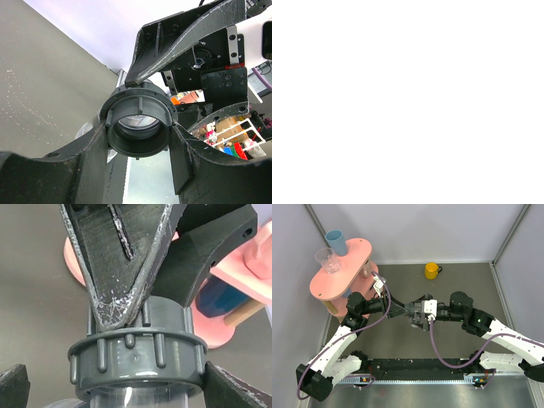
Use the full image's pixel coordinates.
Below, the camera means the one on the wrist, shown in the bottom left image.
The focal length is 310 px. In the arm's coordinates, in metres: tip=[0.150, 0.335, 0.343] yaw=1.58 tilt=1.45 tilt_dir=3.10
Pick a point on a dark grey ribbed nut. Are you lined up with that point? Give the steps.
Dark grey ribbed nut: at (132, 366)
Spot straight below the gripper: (116, 371)
Error right in the image ≈ -0.004 m
Error up in the image ≈ -0.008 m
Image right, in the arm's axes = (cos(yaw), sin(yaw)) = (cos(1.58), sin(1.58)) = (-0.009, 1.000)
Image up, in the arm's axes = (-sin(yaw), cos(yaw)) = (-1.000, -0.009)
Move = error right * image right + error up * image up = -0.004 * (-0.009, 1.000) + (-0.008) * (-1.000, -0.009) = (0.008, -0.004) m
Goal = tip + move = (0.150, 0.335) + (0.008, -0.004) = (0.158, 0.331) m
Length of the move = sqrt(0.008^2 + (-0.004)^2) = 0.009 m
Lined up (within 0.02 m)? 0.009 < 0.02, so yes
